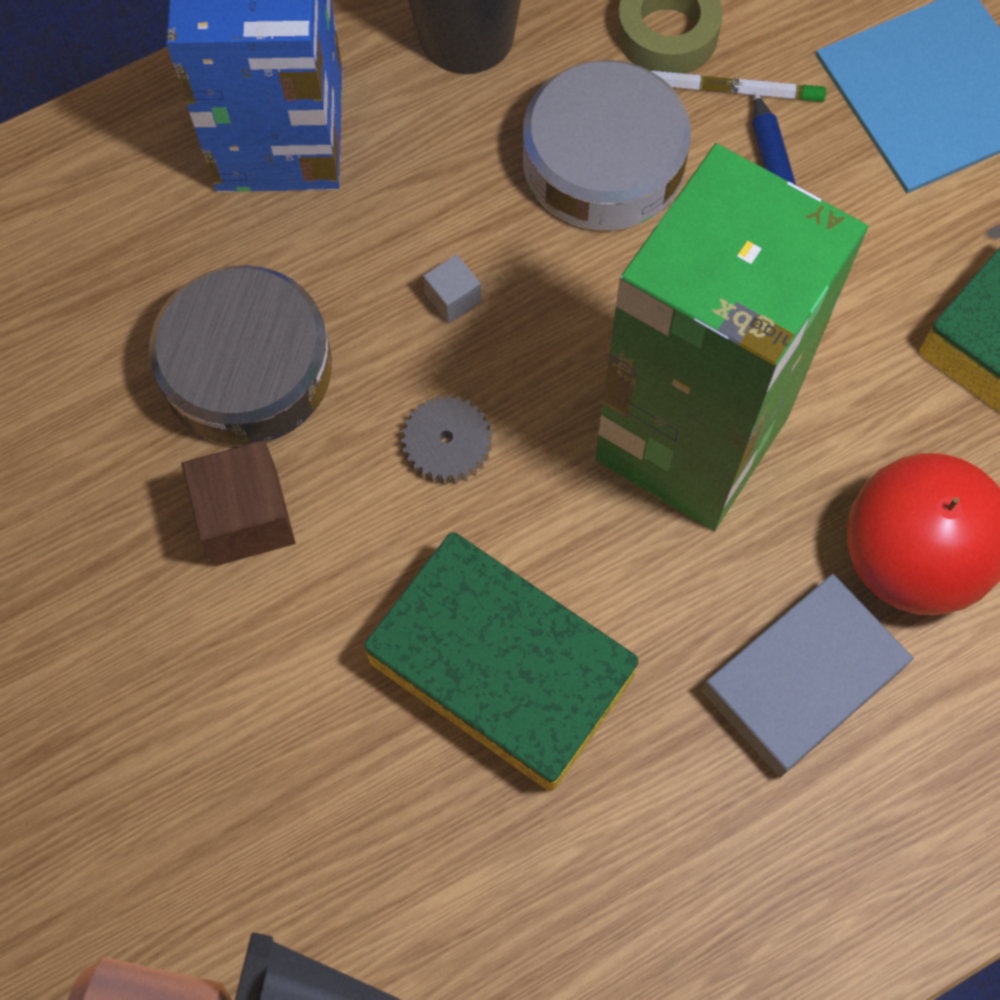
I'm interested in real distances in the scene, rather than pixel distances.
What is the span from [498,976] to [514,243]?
1.185 ft

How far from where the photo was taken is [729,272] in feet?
1.886

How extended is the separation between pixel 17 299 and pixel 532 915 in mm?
400

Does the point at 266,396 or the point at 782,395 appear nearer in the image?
the point at 782,395

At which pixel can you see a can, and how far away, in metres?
(605, 144), 0.770 metres

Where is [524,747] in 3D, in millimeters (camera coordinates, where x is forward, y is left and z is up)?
(669, -11, -108)

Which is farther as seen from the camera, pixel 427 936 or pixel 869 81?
pixel 869 81

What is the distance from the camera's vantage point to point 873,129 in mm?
807

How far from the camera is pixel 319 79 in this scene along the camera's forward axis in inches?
28.30

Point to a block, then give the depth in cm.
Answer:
(452, 288), 75.8 cm

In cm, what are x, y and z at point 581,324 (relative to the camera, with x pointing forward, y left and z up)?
(77.4, -4.1, 8.8)

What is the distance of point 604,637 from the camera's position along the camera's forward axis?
27.01 inches

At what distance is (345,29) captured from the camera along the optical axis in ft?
2.748

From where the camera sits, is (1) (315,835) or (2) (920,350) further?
(2) (920,350)

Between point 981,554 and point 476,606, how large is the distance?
222 millimetres

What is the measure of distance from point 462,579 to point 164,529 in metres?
0.151

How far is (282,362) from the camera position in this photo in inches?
28.70

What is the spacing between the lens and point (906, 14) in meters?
0.833

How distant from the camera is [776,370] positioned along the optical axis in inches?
22.43
